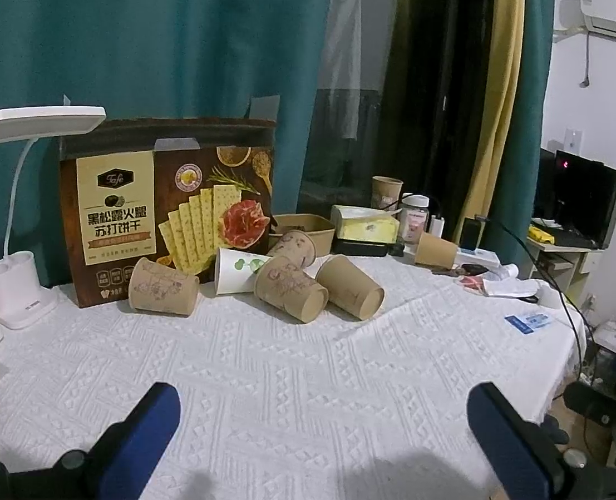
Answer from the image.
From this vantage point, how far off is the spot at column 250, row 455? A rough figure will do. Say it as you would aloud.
ten inches
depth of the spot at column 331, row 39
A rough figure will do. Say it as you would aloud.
fifty-seven inches
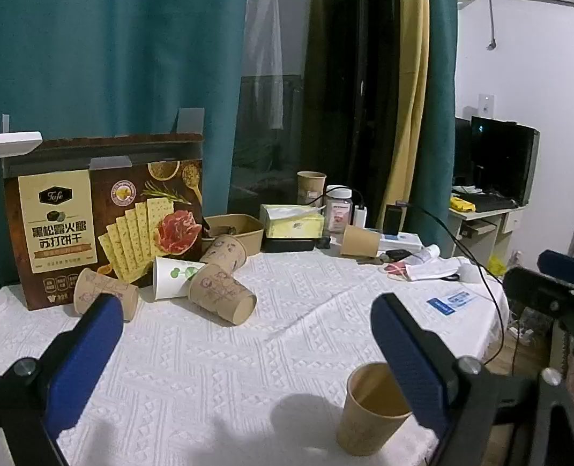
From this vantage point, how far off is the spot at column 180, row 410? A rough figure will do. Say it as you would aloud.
twelve inches
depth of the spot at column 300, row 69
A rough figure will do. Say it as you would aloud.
fifty-four inches
